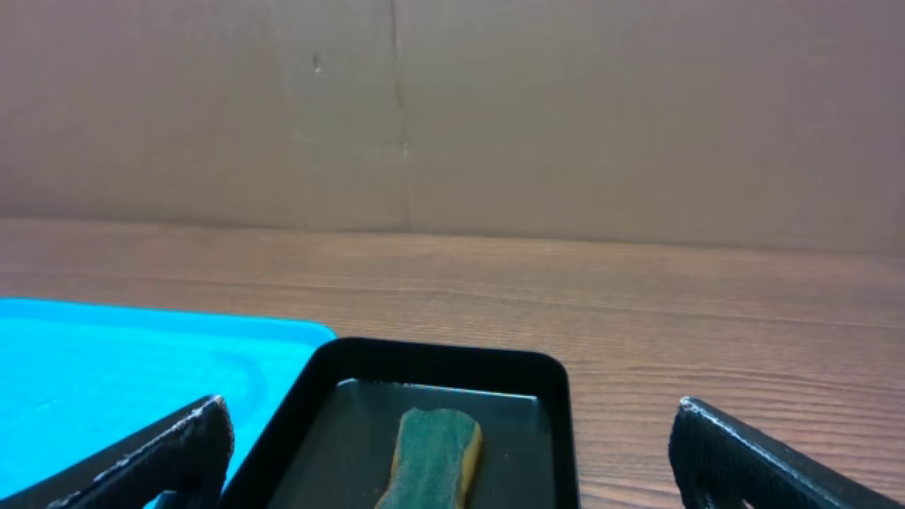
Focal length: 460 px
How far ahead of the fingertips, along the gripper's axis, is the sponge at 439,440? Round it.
~0.13 meters
